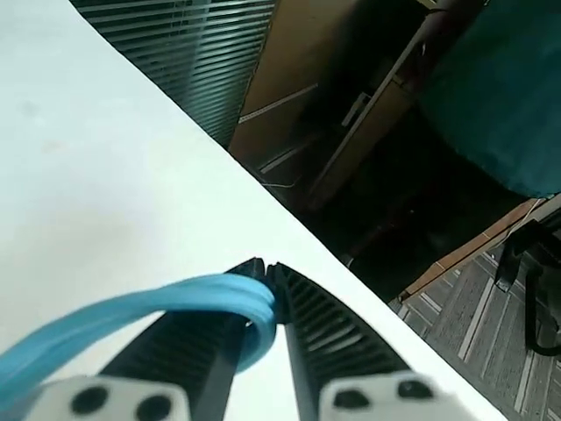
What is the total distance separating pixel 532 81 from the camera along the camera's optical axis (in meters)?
0.593

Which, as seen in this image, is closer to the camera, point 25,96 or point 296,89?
point 25,96

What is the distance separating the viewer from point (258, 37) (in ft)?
3.089

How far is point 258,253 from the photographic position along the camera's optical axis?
407 millimetres

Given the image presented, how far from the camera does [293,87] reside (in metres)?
1.252

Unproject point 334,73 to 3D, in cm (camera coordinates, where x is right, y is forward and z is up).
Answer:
(16.1, 141.2, 49.1)

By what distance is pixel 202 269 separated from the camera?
37.5cm

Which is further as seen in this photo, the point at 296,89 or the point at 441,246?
the point at 296,89

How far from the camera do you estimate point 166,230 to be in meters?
0.384

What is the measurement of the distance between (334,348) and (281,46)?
3.432 ft

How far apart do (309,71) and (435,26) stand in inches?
18.85

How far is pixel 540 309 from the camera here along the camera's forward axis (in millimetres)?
1561

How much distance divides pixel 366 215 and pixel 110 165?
70.4 centimetres

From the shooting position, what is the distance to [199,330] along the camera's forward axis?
0.333 feet

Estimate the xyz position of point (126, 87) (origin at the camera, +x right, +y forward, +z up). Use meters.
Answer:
(-0.192, 0.468, 0.146)

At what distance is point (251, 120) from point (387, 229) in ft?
1.745

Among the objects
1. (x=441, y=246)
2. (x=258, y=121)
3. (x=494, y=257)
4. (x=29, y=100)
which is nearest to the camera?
(x=29, y=100)
